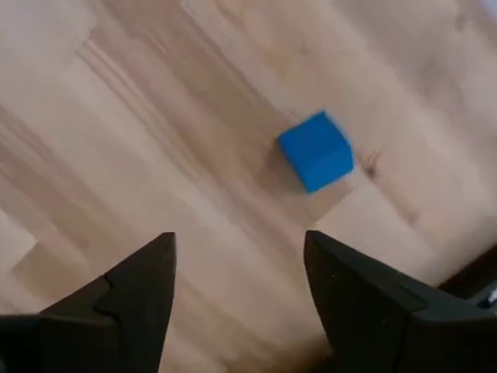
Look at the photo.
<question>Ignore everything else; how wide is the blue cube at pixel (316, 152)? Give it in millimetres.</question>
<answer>Around 32 mm</answer>
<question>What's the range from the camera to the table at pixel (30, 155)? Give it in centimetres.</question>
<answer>Around 20.4 cm</answer>
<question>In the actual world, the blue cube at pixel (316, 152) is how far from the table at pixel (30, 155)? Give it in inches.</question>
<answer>Around 6.7 in</answer>
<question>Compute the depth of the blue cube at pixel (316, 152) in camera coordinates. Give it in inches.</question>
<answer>Around 7.2 in</answer>
